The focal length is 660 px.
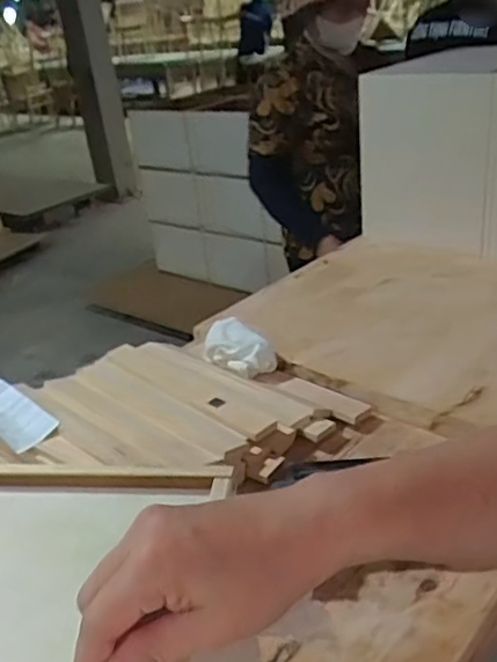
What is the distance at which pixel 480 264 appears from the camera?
1.318 m

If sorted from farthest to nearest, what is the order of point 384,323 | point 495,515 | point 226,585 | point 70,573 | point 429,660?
point 384,323 > point 429,660 > point 70,573 > point 495,515 > point 226,585

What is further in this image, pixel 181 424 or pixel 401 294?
pixel 401 294

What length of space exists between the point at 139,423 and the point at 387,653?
437mm

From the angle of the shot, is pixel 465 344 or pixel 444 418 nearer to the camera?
pixel 444 418

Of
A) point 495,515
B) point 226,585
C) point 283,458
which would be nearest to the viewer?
point 226,585

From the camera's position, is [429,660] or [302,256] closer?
[429,660]

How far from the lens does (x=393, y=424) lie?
0.912 m

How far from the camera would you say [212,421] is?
0.882 metres

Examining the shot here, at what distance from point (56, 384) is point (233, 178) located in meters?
1.789

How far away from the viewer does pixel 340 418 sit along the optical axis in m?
0.927

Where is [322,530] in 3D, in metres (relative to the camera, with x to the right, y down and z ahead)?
(0.034, 0.091, 0.301)

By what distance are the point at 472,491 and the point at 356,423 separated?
1.958 feet

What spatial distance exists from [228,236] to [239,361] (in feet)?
6.337

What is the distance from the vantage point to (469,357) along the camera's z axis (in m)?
1.013

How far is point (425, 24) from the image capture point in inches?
74.32

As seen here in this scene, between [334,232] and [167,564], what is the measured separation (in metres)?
1.402

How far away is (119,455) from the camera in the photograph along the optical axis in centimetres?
82.3

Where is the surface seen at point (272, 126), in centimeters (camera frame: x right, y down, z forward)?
(5.5, -45.9, 150.7)

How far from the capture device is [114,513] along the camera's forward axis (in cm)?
44.7

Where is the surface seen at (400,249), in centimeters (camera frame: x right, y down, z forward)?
(31.6, -17.0, 139.5)

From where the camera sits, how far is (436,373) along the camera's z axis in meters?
0.985

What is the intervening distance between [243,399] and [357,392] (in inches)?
6.47
